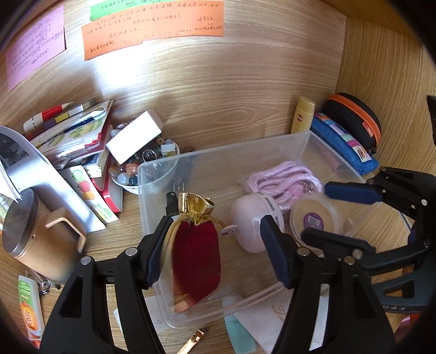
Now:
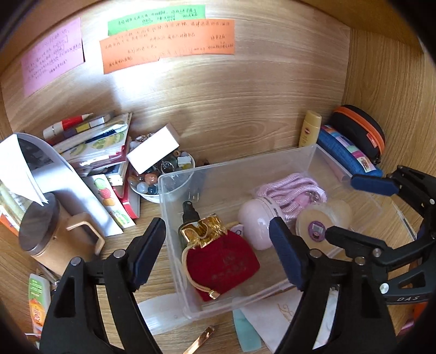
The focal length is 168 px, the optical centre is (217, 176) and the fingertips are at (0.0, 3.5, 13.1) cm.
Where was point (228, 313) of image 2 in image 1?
[220, 318]
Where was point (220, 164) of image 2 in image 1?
[207, 151]
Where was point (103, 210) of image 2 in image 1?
[83, 204]
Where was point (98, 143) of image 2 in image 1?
[75, 132]
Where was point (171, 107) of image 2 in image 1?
[154, 92]
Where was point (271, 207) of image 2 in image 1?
[263, 198]
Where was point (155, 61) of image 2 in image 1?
[138, 44]
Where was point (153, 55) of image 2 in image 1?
[136, 38]
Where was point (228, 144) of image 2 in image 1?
[216, 131]
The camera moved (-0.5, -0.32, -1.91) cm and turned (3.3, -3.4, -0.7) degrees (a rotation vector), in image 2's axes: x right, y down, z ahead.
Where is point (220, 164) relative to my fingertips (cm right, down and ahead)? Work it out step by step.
Same point in image 1: (207, 151)
Lens distortion: small
With the camera's turn undone = (207, 151) rotated by (-3.3, 3.4, 0.7) degrees = (217, 161)
Parallax in x = 217 - 220 = -3 px, too small to triangulate
Depth ≈ 21.2 cm
Right of the camera = (x - centre x) * depth / focal length = (220 - 217) * 21.2 / 168 = 0.4 cm
Down from the camera = (y - centre y) * depth / focal length = (164 - 176) * 21.2 / 168 = -1.5 cm
Offset = (right, down, depth) - fingertips = (0.4, -1.5, 21.2) - (0.0, 3.5, 13.1) = (0.4, -5.0, 8.1) cm
Between the fingers? no
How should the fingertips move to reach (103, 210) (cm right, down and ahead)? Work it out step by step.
Same point in image 1: (83, 204)
Lens distortion: too large to triangulate
Depth ≈ 18.3 cm
Right of the camera ≈ -15.3 cm
Down from the camera ≈ 4.6 cm
Offset = (right, down, depth) - fingertips = (-15.3, 4.6, 18.3) - (0.0, 3.5, 13.1) = (-15.3, 1.1, 5.2) cm
Between the fingers? no
